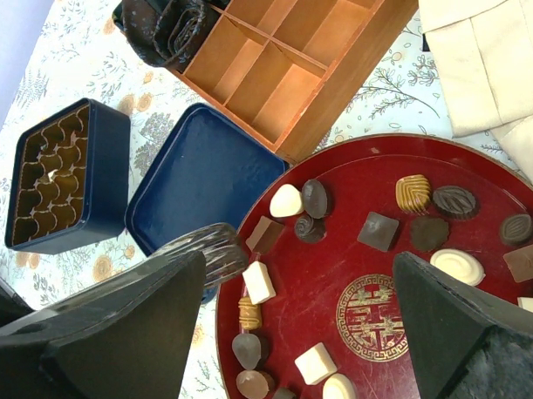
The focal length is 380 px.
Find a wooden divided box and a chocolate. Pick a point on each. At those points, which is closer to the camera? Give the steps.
Wooden divided box: at (280, 67), depth ≈ 40.0 cm
Chocolate: at (455, 202), depth ≈ 28.6 cm
Comparison: 28.6 < 40.0
Answer: chocolate
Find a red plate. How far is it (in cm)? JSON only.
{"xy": [331, 273], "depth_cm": 33.7}
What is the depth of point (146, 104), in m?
0.527
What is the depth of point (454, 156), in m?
0.296
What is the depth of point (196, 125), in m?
0.466
